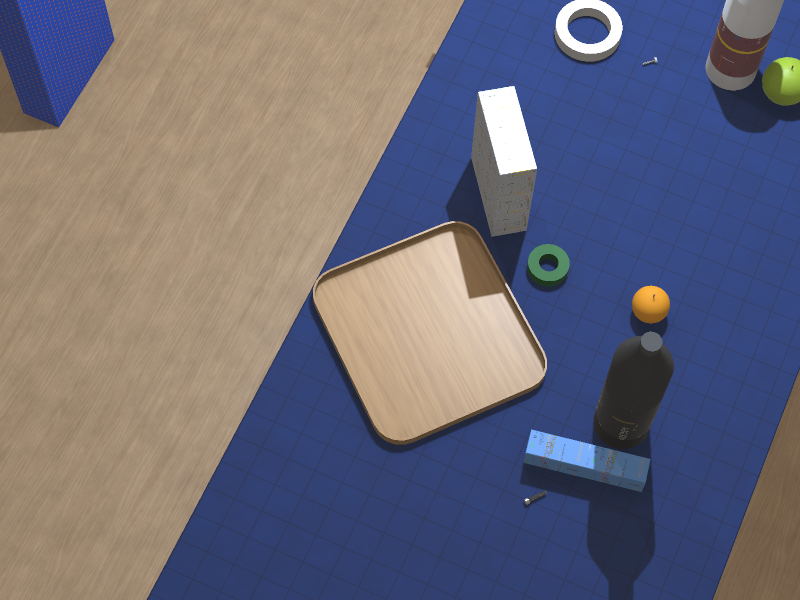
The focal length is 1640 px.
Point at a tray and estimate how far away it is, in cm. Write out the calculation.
Position in the image: (429, 332)
Edge pixels: (346, 371), (510, 291)
Span in pixels = sqrt((510 - 346)^2 + (371 - 291)^2) = 182 px
Actual span: about 29.9 cm
Depth = focal length * actual span / span in pixels = 1640 * 29.9 / 182 = 269.4 cm
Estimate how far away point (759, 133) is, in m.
2.79
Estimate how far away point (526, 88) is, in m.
2.82
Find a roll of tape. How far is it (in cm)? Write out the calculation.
Position in the image: (548, 275)
Edge pixels: (527, 265), (569, 265)
Span in pixels = 569 - 527 = 42 px
Actual span: about 6.8 cm
Depth = focal length * actual span / span in pixels = 1640 * 6.8 / 42 = 265.5 cm
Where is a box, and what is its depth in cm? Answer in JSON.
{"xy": [503, 161], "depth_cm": 252.1}
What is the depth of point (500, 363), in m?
2.59
